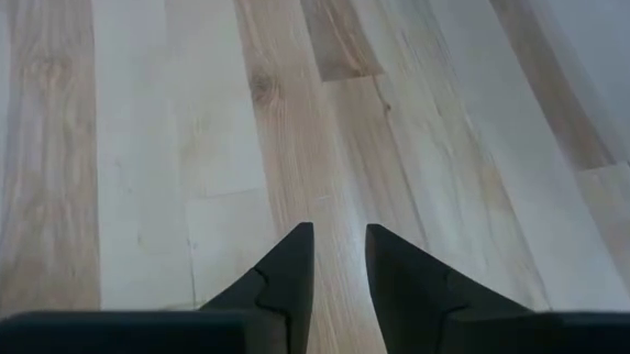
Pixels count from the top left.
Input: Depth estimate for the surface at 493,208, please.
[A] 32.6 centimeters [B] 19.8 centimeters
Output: [B] 19.8 centimeters
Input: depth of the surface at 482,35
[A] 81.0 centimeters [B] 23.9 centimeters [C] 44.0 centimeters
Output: [B] 23.9 centimeters
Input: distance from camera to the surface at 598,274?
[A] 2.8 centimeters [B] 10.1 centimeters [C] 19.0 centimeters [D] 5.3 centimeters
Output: [C] 19.0 centimeters
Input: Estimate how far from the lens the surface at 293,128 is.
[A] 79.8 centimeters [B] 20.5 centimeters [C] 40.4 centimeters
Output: [B] 20.5 centimeters
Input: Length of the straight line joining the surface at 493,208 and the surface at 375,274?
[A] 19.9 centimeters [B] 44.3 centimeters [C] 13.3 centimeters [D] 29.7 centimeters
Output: [C] 13.3 centimeters
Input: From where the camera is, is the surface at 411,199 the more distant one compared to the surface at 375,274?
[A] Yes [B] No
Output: [A] Yes
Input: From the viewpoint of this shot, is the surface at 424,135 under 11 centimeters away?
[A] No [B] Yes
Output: [A] No
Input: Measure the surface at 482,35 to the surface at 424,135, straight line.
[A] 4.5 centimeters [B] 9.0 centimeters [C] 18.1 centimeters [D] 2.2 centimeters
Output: [B] 9.0 centimeters
